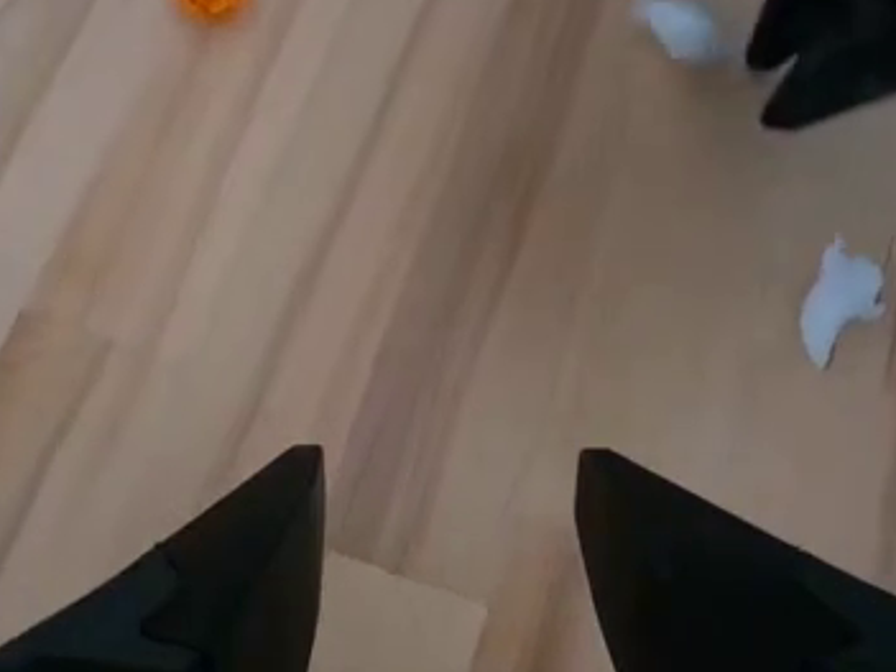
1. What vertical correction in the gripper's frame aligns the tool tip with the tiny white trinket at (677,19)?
Up: 6.4 cm.
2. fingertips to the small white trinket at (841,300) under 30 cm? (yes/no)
Yes.
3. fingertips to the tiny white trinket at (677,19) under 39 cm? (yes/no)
Yes.
